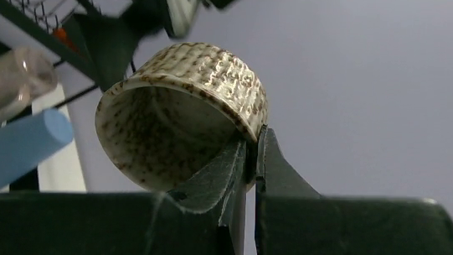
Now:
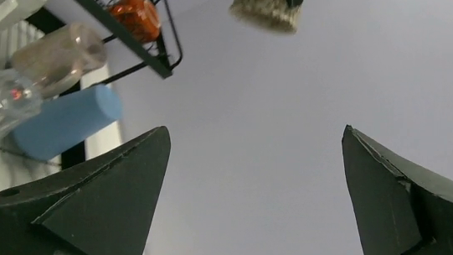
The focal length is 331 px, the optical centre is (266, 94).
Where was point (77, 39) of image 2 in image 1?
[24, 64]
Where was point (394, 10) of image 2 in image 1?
[343, 19]
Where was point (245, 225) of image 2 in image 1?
hidden
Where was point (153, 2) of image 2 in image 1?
hidden
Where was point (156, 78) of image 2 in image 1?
hidden
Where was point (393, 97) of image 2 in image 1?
[346, 102]
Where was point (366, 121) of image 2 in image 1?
[323, 126]
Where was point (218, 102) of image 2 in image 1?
hidden
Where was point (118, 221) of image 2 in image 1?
on the gripper
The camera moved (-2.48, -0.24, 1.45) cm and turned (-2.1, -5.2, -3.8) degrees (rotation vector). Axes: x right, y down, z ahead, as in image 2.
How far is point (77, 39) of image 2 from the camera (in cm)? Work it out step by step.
Same point in image 1: (24, 64)
Lens distortion: small
With the camera's turn undone = (24, 64) rotated by (2.1, 5.2, 3.8) degrees = (69, 40)
Disparity in x = 69 - 77 = -8 px, too small to triangulate
Depth: about 52.0 cm
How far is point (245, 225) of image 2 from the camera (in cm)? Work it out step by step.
Same point in image 1: hidden, so can't triangulate
Depth: about 66.3 cm
